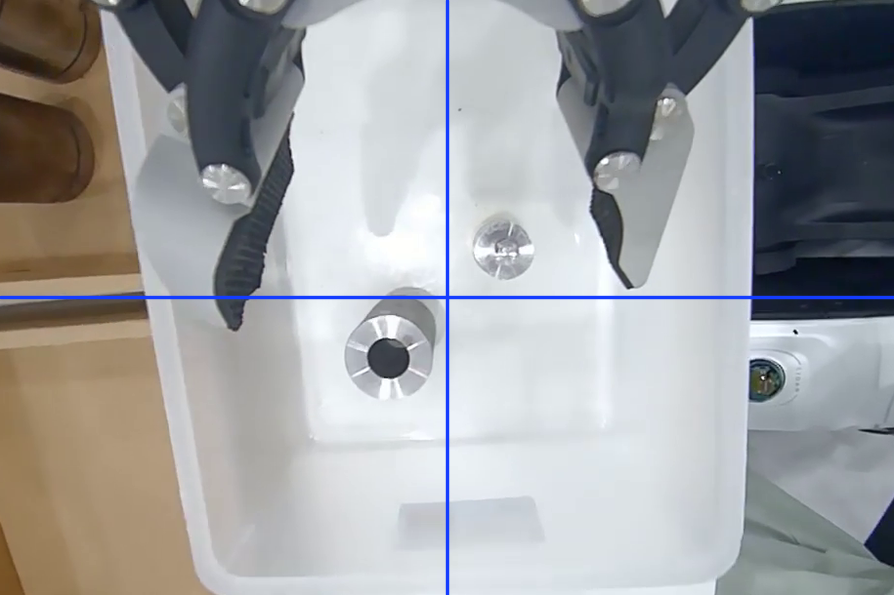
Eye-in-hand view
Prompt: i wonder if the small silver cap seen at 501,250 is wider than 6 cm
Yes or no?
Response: No.

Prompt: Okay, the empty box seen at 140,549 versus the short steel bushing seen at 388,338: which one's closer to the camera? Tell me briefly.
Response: The short steel bushing is closest.

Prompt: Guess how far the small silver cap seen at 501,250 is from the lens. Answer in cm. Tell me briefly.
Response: I'd say 19.2 cm.

